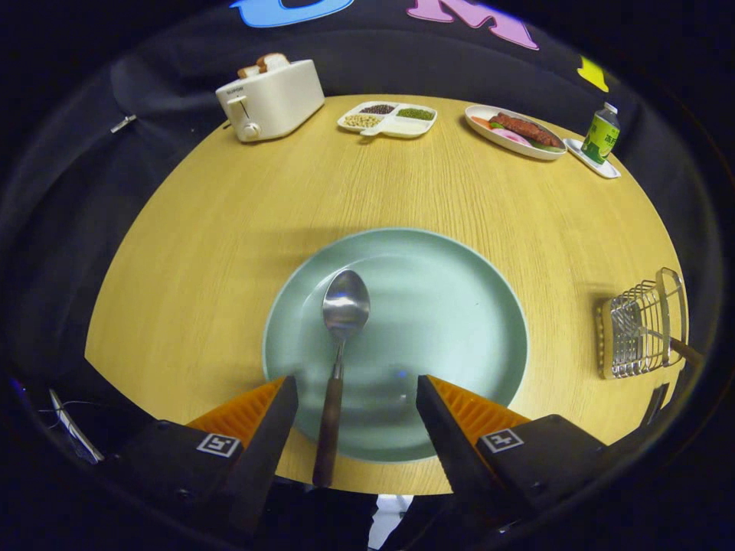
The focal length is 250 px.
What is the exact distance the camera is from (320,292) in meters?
0.209

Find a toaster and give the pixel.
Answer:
(271,99)

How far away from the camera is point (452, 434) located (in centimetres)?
8.1

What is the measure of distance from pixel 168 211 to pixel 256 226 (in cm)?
22.0

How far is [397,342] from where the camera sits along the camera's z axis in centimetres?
18.8

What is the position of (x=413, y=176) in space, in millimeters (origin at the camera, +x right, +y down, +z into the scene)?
(58, -141, 285)

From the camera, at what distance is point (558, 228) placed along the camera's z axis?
9.27 inches

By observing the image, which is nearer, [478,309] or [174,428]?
[174,428]

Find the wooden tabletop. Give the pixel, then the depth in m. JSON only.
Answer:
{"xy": [206, 252], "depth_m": 0.253}

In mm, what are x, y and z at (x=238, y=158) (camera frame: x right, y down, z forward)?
(-226, -244, 358)

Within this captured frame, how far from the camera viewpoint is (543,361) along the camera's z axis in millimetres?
168

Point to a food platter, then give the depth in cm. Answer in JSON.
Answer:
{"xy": [511, 132], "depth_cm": 32.5}

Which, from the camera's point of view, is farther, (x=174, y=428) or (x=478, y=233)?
(x=478, y=233)

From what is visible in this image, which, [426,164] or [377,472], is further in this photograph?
[426,164]

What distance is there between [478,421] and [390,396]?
0.304 ft

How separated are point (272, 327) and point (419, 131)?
0.374 metres

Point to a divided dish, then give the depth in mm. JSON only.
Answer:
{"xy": [388, 119], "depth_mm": 349}

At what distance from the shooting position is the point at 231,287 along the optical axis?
226 millimetres

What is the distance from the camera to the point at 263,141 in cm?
37.8

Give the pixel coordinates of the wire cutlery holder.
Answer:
[638,333]

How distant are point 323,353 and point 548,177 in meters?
0.412

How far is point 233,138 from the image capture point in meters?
0.416

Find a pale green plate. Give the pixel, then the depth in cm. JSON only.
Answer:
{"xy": [474, 321], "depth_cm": 18.8}
